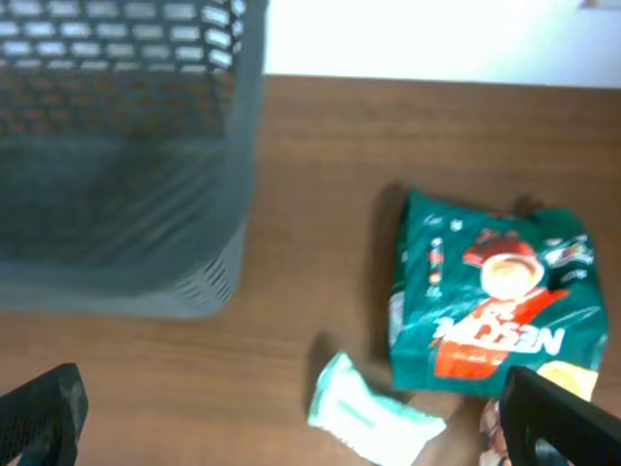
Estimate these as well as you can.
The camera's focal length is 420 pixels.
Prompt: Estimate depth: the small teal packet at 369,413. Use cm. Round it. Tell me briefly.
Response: The camera sees the small teal packet at 369,413 at a depth of 40 cm.

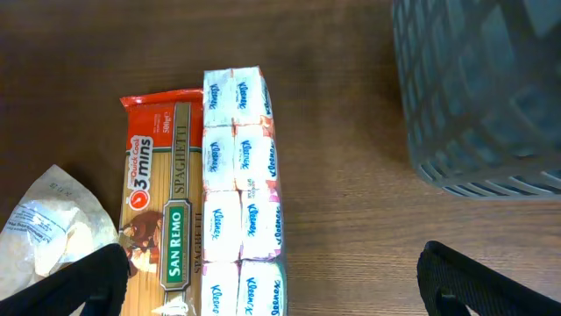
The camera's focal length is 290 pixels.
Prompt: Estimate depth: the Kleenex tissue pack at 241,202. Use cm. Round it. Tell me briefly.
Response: The camera sees the Kleenex tissue pack at 241,202 at a depth of 22 cm.

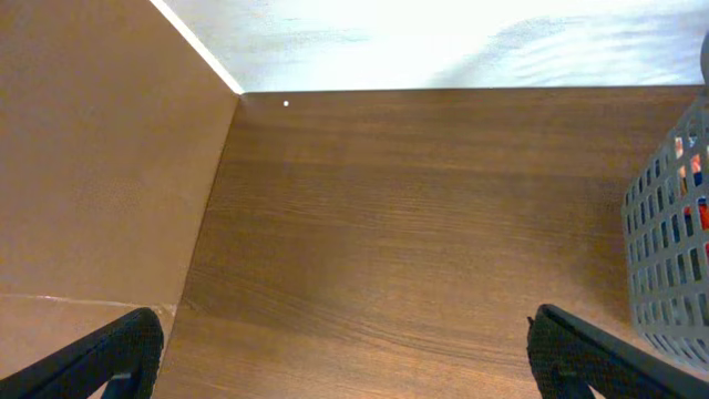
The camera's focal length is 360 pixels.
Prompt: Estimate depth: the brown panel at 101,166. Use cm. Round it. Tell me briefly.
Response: The camera sees the brown panel at 101,166 at a depth of 47 cm.

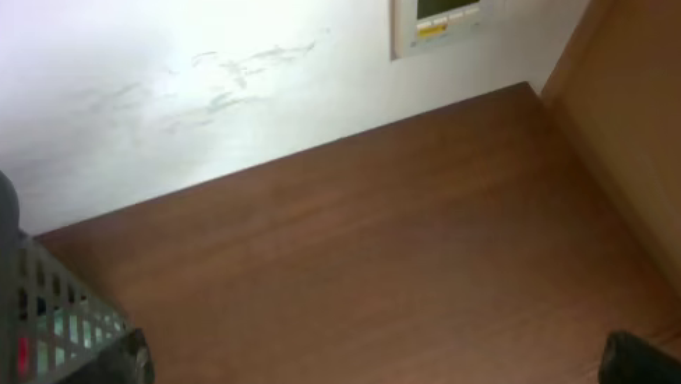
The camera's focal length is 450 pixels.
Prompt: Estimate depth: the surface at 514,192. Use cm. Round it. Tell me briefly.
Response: The camera sees the surface at 514,192 at a depth of 61 cm.

